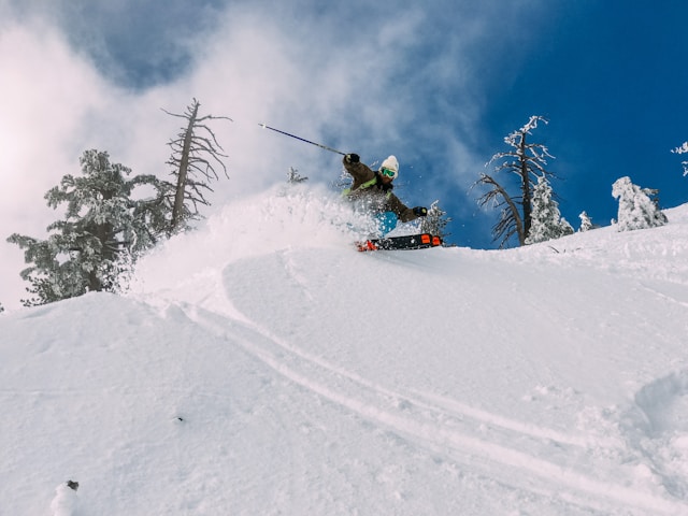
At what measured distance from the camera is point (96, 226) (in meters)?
18.9

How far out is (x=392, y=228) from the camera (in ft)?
32.4

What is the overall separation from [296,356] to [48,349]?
7.21 ft

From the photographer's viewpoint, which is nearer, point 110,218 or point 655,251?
point 655,251

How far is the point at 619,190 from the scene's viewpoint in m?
18.3

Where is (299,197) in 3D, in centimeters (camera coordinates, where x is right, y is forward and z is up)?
(-94, 1062, 127)

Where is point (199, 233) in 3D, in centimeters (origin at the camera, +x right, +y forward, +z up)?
(-301, 1052, 50)

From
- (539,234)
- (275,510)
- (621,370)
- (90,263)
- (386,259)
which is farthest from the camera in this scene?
(539,234)

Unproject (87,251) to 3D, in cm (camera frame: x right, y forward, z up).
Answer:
(-906, 1789, 25)

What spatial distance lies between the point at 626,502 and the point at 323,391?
230 centimetres

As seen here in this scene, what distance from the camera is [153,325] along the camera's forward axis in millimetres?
5137

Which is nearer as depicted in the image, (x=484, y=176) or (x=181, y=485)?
(x=181, y=485)

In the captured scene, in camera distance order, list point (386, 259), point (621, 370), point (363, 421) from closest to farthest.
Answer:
point (363, 421) → point (621, 370) → point (386, 259)

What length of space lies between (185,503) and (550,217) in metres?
25.3

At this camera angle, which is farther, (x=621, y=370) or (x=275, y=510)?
(x=621, y=370)

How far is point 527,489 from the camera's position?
3.18 meters

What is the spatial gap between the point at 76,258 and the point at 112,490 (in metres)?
17.1

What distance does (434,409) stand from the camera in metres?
4.11

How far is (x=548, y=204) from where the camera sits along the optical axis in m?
25.5

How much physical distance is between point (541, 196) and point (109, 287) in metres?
20.4

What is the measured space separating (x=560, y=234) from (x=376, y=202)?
18.8 metres

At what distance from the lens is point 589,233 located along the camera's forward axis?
16.8 meters

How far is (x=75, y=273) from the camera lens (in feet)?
58.1
